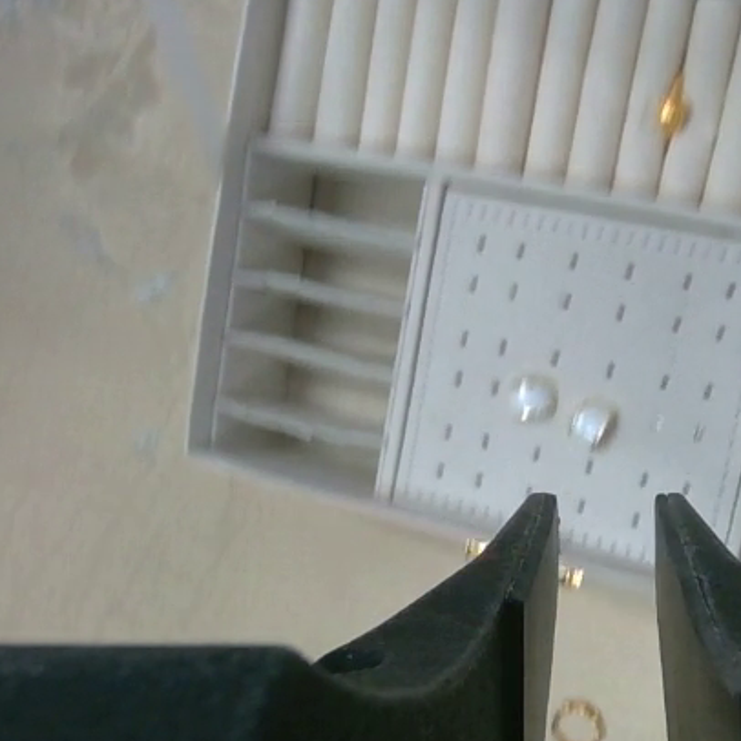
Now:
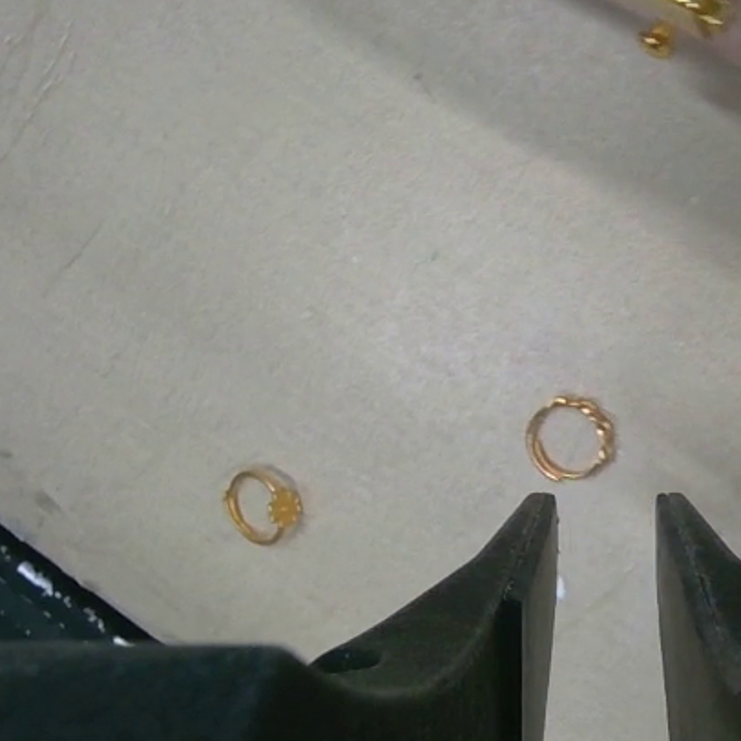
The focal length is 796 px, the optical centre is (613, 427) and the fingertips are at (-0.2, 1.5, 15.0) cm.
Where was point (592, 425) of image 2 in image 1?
[588, 716]
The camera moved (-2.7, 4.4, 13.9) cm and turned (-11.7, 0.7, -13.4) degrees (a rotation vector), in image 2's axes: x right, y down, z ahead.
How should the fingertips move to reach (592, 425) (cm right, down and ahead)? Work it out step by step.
In image 1: (588, 716)
Lens distortion: small
Corrected for the turn = (588, 716) rotated by (11.7, -0.7, 13.4) degrees = (535, 530)
Parallax in y = 530 − 425 = 105 px
Pixels from centre = 530 − 427 = 103 px
Depth = (focal length × move down − pixels from centre × move ahead) / parallax = (796 × 4.4 − 103 × 13.9) / 105 = (3502.4 − 1431.7) / 105 = 2070.7 / 105 = 19.7 cm
Right of the camera = (x − centre x) × depth / focal length = (592 − 613) × 19.7 / 796 = -0.5 cm
Down from the camera = (y − centre y) × depth / focal length = (425 − 427) × 19.7 / 796 = 0.0 cm
Offset = (right, down, depth) − fingertips = (-0.5, 0.0, 19.7) − (-0.2, 1.5, 15.0) = (-0.3, -1.5, 4.7) cm
Would closing now pinch that exact spot? no
